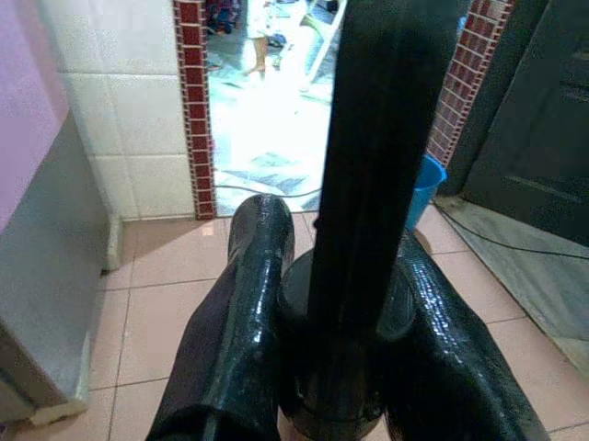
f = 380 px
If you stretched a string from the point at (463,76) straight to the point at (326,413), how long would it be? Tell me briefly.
139 centimeters
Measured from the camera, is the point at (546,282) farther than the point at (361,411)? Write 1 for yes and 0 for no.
1
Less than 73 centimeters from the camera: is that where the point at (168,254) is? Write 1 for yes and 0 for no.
0
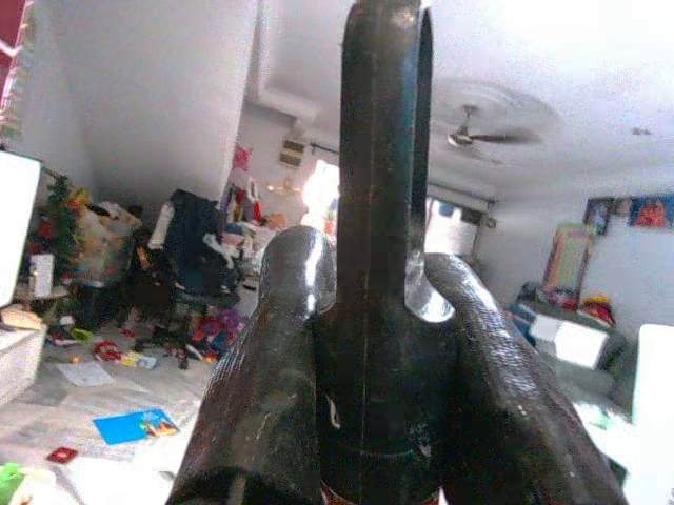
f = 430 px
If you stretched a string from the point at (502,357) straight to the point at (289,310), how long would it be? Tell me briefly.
3 centimeters
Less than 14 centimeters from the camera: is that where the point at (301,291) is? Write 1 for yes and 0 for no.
1
